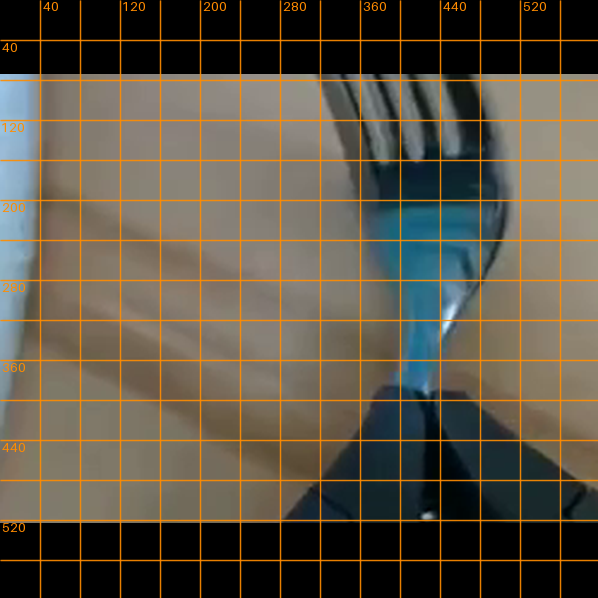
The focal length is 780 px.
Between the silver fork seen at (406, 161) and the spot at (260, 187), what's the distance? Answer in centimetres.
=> approx. 2.2 cm
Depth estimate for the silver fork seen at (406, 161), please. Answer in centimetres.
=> approx. 11.3 cm
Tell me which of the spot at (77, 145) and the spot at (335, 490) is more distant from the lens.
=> the spot at (77, 145)
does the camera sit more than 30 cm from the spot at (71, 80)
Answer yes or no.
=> no
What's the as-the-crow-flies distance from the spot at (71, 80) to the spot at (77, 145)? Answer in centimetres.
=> approx. 1.0 cm
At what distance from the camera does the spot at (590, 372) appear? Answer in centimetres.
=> approx. 11.2 cm
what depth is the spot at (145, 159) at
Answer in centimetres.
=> approx. 12.1 cm
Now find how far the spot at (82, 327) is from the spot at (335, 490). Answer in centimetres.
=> approx. 6.3 cm
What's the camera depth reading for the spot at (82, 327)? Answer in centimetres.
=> approx. 12.4 cm
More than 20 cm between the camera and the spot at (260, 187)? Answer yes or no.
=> no
